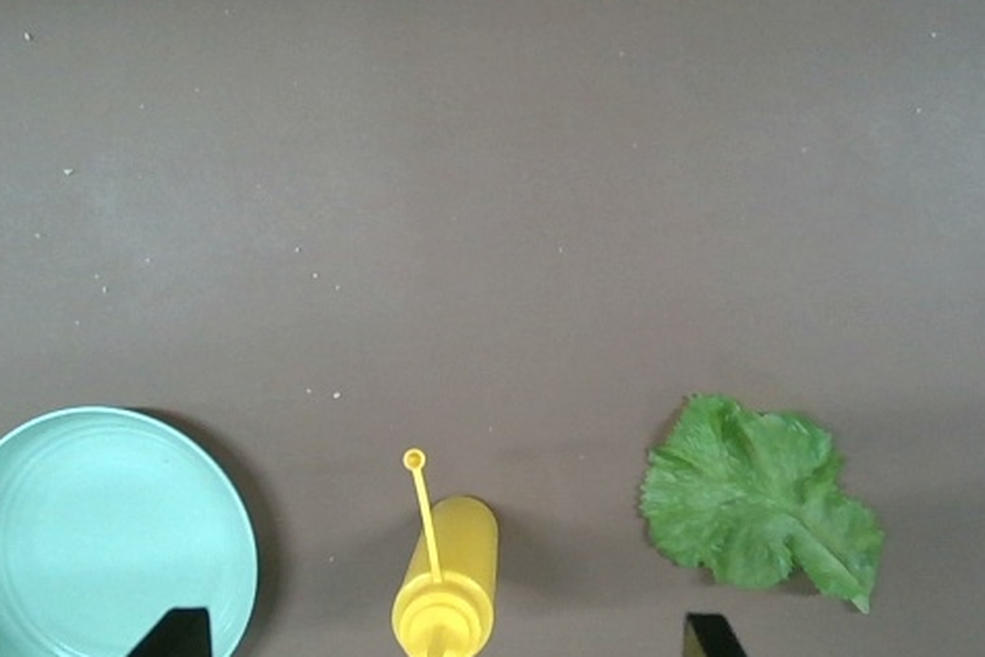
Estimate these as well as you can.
If the yellow squeeze bottle at 446,595 had been mistakenly moved to exactly where the lettuce is, which way would it need to go back in the image, left or right? -> left
To help a person at the camera spot the lettuce, should I tell them it's left or right of the yellow squeeze bottle at 446,595? -> right
